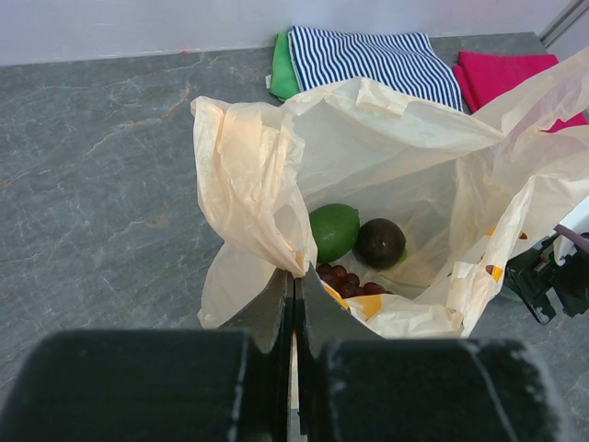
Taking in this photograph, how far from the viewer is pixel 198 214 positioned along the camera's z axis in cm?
46.0

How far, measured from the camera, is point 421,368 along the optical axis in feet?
0.106

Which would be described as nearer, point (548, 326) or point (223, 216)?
point (223, 216)

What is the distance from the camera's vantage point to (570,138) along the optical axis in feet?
0.812

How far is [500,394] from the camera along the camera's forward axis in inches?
1.21

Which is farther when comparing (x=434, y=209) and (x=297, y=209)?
(x=434, y=209)

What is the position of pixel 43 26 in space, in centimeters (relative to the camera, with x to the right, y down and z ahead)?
(-32.3, -24.7, 45.1)

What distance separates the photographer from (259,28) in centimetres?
55.9

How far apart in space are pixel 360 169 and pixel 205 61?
36.4 centimetres

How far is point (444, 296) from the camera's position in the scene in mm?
248

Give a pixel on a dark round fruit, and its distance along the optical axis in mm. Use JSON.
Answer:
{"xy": [382, 243], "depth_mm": 435}

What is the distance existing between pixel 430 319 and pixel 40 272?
40.5cm

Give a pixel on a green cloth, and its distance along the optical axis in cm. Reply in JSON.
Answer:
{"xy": [283, 75], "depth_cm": 54.9}

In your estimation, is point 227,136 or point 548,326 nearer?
point 227,136

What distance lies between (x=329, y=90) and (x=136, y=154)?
1.103 ft

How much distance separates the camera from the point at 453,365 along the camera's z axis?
32 millimetres

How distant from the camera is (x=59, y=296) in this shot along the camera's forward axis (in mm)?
390

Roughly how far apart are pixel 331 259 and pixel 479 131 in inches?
9.23

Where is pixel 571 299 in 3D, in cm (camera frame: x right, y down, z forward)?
(28.7, 8.2, 37.6)
